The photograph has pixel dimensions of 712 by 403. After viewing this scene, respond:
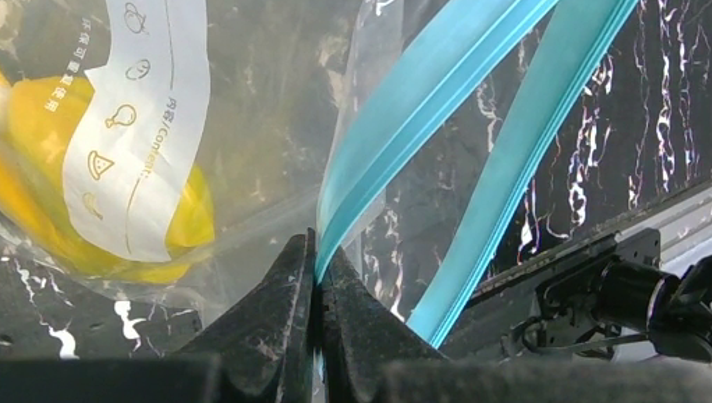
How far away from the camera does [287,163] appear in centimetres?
36.7

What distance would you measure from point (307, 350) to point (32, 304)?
0.264 meters

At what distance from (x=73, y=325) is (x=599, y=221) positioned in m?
0.479

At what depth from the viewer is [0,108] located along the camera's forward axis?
8.78 inches

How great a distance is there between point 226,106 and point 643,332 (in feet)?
1.387

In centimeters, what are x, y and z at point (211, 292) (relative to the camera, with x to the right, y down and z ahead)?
(-8.4, 5.2, 35.0)

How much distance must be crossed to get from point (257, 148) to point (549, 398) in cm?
32.9

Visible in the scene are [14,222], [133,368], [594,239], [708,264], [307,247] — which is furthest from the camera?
[594,239]

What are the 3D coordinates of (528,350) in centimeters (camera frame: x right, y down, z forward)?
(15.3, 13.2, 55.1)

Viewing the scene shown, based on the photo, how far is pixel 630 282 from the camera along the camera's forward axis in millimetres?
562

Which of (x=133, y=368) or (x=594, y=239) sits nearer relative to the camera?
(x=133, y=368)

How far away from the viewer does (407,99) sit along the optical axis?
4.13 inches

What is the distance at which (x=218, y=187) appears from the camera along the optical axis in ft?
1.121

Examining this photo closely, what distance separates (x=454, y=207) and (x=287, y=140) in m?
0.159

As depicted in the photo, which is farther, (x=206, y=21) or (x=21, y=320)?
(x=206, y=21)

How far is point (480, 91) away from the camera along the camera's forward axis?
0.461 metres

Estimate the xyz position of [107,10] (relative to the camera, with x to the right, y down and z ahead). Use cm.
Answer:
(-12.2, -9.4, 28.5)

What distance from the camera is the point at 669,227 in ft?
2.231

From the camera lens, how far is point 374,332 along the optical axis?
3.43 inches

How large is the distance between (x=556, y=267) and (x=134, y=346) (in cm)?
37.9

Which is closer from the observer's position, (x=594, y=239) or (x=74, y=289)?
(x=74, y=289)

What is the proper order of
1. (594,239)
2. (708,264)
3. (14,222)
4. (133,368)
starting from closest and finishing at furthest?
(133,368)
(14,222)
(708,264)
(594,239)

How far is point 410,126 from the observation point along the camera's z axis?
10.6 centimetres
